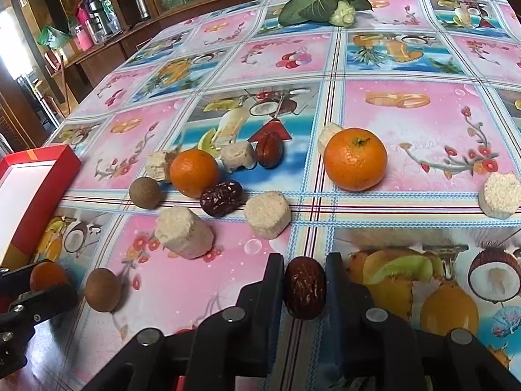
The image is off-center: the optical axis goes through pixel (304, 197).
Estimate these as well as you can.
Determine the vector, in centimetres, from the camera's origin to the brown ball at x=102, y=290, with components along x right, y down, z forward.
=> (-11.0, 5.4, 11.9)
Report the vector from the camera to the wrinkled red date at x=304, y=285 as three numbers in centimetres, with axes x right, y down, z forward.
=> (0.1, 3.9, 11.3)
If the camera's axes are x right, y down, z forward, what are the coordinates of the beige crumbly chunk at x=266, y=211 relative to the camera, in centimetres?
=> (-1.8, 1.0, 14.3)
